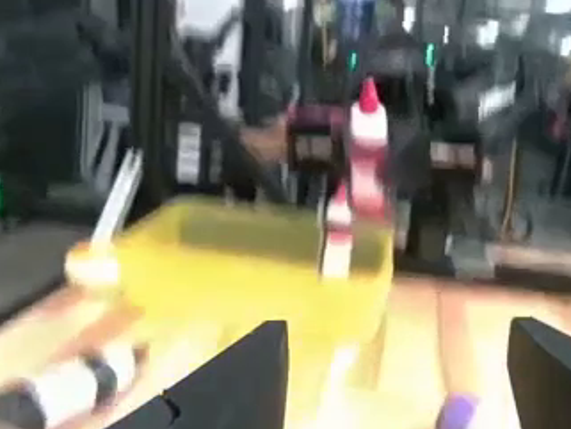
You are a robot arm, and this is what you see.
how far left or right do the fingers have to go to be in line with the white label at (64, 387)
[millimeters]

Left: 197 mm

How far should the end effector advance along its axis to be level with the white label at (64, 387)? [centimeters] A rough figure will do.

~21 cm

